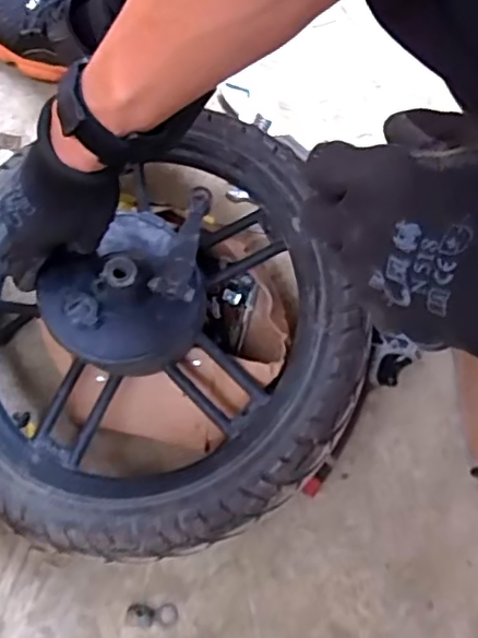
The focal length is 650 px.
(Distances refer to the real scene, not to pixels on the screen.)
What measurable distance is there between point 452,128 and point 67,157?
228 millimetres

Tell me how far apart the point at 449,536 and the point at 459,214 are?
1.433ft

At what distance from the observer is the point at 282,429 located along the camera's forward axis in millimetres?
503

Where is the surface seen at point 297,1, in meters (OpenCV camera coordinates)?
(0.027, -0.149, 0.286)

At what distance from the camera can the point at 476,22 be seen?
33.1cm

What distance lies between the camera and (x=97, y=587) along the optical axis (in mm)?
575

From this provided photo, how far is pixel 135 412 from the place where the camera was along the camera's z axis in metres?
0.595

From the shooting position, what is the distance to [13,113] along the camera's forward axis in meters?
0.701

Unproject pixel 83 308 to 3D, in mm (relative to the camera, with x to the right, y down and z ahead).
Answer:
(-120, -11, 499)

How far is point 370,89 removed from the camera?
0.732 m

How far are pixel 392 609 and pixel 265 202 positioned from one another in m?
0.342

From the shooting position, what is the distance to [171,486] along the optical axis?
51.1 centimetres

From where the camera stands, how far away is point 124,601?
0.573 metres

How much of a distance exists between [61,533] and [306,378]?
21.2 cm

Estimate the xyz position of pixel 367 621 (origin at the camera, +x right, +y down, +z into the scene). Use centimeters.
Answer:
(9.9, 23.1, 57.6)

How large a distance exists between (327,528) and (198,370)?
0.172 meters

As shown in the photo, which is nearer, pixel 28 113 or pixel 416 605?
pixel 416 605

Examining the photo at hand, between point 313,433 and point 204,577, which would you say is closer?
point 313,433

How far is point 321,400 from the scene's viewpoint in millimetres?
504

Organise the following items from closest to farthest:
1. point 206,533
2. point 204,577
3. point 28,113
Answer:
point 206,533
point 204,577
point 28,113

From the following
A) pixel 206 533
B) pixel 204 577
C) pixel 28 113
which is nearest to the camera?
pixel 206 533

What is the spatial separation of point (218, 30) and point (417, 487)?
1.463 feet

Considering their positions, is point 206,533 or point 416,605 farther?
point 416,605
